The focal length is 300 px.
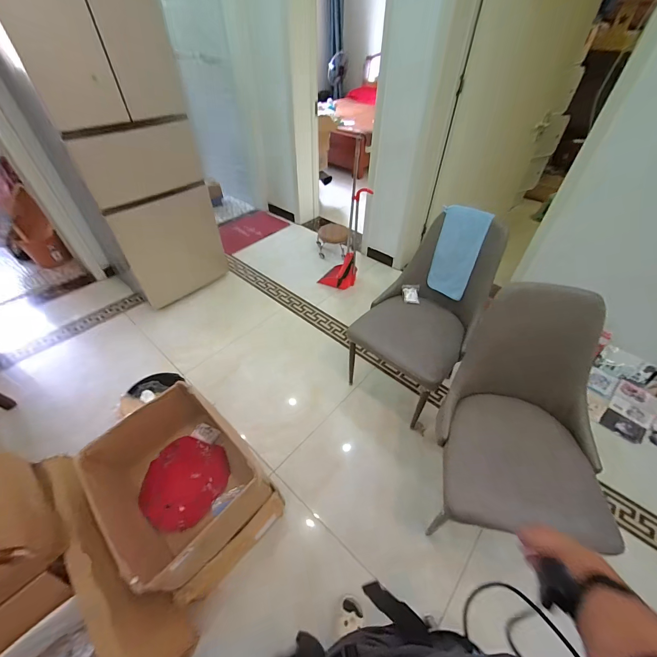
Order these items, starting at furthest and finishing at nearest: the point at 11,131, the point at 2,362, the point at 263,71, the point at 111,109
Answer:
the point at 263,71
the point at 2,362
the point at 11,131
the point at 111,109

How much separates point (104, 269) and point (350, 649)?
8.911 ft

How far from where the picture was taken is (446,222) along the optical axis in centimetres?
130.3

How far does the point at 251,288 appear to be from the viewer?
84.13 inches

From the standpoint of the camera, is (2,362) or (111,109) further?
(2,362)

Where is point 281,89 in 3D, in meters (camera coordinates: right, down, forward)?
(-0.348, -1.768, 2.213)

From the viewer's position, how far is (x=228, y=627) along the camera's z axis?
3.254 feet

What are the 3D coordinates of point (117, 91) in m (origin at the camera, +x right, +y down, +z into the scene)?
(-0.937, -1.052, 1.330)

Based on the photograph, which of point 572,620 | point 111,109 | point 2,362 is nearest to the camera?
point 572,620

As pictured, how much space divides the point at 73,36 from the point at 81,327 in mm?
1502

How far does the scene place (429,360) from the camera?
1.154 metres

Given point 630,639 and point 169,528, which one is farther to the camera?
point 169,528

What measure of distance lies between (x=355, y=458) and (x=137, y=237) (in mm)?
1738

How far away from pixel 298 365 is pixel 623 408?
1673 millimetres

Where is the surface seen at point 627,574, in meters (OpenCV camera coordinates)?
(1.107, 0.910, 1.108)

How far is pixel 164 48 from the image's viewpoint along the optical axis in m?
1.428

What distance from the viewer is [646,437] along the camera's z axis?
1.379m

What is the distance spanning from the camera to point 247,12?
2.020 m

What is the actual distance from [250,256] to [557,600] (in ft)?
8.067

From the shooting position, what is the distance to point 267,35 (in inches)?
80.56

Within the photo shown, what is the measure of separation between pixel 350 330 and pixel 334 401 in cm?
45.6

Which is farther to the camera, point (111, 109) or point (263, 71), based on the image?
point (263, 71)

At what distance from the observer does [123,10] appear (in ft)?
4.033
